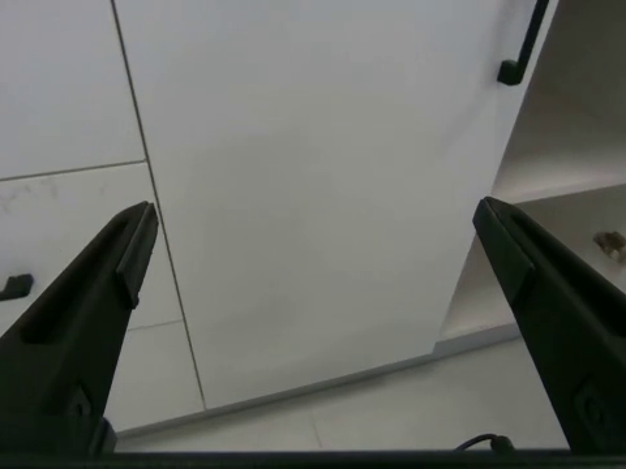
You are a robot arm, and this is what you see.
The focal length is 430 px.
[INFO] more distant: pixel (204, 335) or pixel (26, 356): Pixel (204, 335).
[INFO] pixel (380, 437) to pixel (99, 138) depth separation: 37.6 centimetres.
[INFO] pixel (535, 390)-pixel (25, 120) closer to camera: Pixel (25, 120).
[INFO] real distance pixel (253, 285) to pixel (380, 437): 40.3 centimetres.
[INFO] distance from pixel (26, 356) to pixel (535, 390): 91.4 centimetres.
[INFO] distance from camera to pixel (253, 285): 51.1 centimetres.
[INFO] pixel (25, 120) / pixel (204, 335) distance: 31.5 centimetres.
